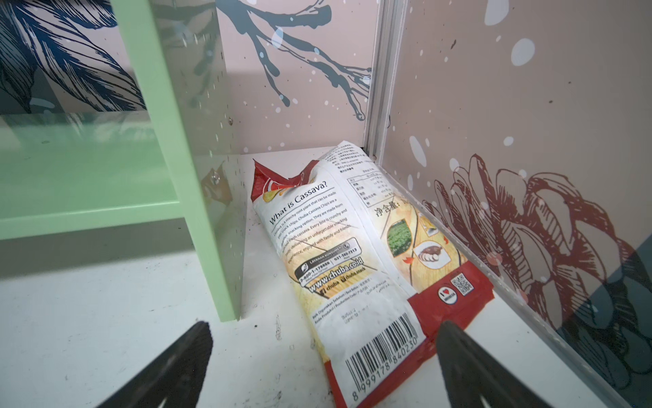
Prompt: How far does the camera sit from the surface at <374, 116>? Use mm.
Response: It's 513mm away.

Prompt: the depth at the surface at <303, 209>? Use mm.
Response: Its depth is about 222mm.

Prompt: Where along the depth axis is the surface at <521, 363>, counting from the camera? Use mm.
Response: Looks like 183mm.

